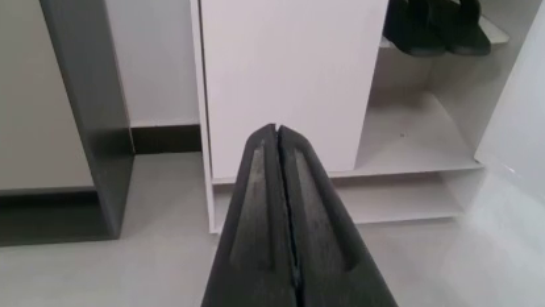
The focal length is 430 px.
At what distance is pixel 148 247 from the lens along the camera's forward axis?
670mm

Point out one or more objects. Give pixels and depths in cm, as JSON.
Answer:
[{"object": "black slippers", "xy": [439, 23], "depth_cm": 59.5}]

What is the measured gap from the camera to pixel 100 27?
640 mm

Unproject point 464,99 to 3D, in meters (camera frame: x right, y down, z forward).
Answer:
(0.308, -0.087, 0.711)

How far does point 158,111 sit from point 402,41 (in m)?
0.46

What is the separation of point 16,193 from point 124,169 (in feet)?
0.62

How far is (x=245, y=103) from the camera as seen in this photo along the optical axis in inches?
21.61

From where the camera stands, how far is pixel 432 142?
70.2cm

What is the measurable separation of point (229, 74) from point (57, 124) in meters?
0.23

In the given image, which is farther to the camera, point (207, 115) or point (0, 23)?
point (207, 115)

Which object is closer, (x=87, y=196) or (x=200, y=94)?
(x=200, y=94)

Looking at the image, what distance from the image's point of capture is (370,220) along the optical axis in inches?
27.76

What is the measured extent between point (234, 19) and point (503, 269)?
55.0 cm

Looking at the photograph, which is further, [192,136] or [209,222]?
[192,136]

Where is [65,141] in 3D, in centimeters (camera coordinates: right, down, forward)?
(-27.4, -1.6, 54.9)

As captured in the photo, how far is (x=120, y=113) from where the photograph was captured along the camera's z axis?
29.46 inches

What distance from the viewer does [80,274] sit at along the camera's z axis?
623 mm

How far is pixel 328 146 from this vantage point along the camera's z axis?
2.005 ft
